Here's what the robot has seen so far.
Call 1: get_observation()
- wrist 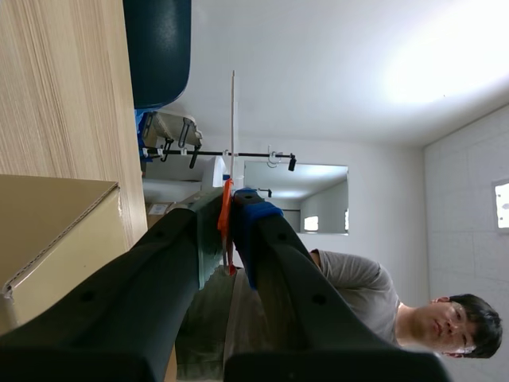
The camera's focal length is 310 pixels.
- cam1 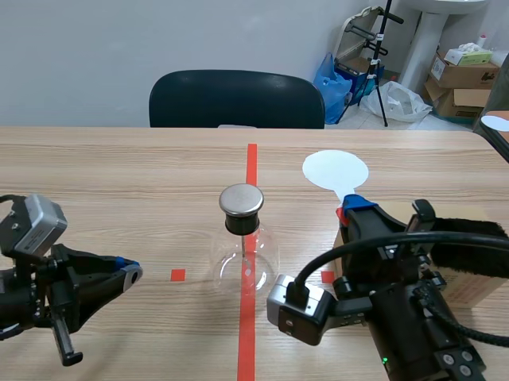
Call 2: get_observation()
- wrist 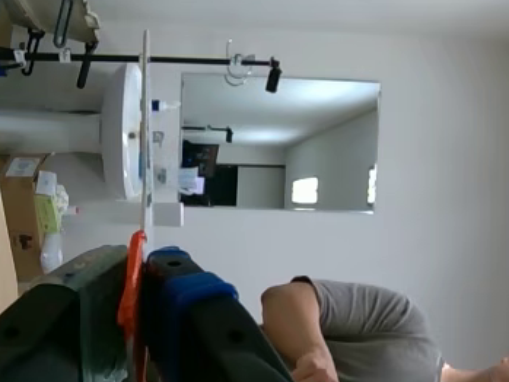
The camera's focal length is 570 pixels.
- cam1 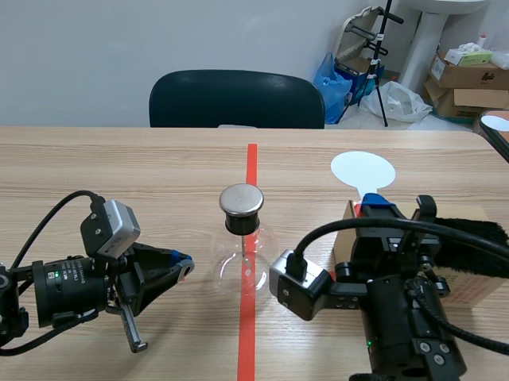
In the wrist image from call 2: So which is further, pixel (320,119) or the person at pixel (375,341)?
Pixel (320,119)
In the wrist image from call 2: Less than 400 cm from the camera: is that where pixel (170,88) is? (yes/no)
Yes
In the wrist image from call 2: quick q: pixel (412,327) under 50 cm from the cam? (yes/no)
No
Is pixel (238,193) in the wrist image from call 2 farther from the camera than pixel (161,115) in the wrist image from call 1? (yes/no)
Yes
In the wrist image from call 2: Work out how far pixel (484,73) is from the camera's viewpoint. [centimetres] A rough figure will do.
~257 cm
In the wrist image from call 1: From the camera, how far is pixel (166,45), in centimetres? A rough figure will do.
~51 cm
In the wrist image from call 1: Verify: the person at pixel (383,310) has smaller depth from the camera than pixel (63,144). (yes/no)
No
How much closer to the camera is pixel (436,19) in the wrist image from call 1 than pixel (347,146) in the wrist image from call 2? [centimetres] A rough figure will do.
149 cm
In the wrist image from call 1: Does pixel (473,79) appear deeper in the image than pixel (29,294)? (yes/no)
Yes
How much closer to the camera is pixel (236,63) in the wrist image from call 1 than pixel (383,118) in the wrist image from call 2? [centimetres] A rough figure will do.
97 cm
